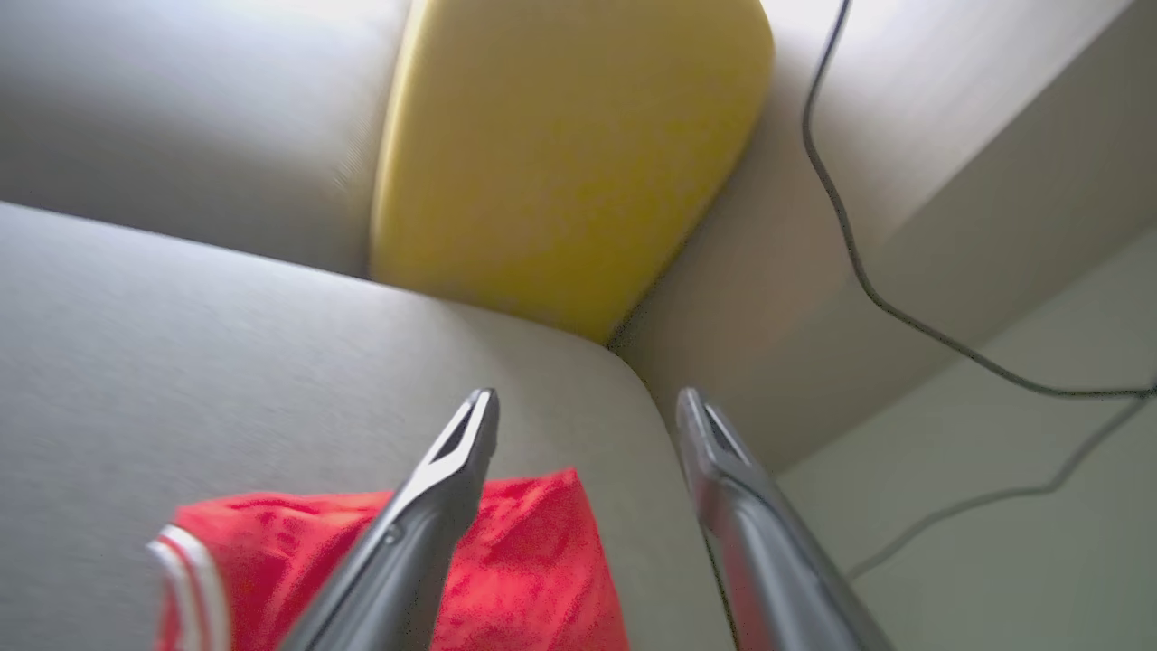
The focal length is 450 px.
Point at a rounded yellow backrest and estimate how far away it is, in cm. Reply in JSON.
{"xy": [576, 102], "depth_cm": 35.2}
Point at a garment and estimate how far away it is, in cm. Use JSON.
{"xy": [250, 550], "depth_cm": 18.9}
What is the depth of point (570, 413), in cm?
38.6
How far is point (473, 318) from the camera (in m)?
0.41
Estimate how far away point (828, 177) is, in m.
0.34
